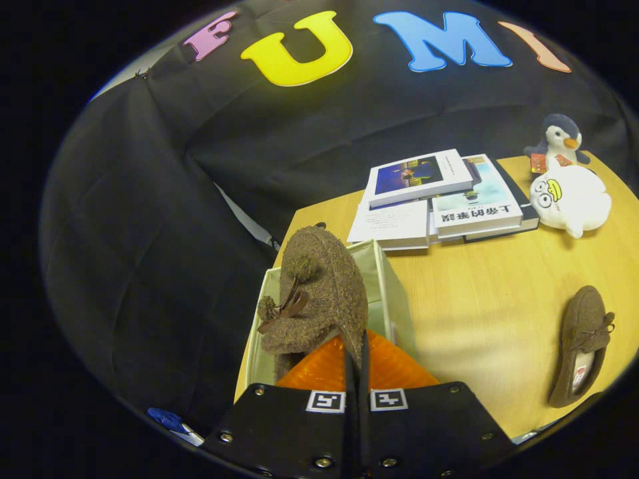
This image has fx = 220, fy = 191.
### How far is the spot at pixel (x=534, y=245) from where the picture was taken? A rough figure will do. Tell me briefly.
Close to 10 inches.

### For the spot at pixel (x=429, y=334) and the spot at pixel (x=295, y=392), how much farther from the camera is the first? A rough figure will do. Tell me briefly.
Around 9 inches, I think.

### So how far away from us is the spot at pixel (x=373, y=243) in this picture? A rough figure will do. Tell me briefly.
Looks like 11 inches.

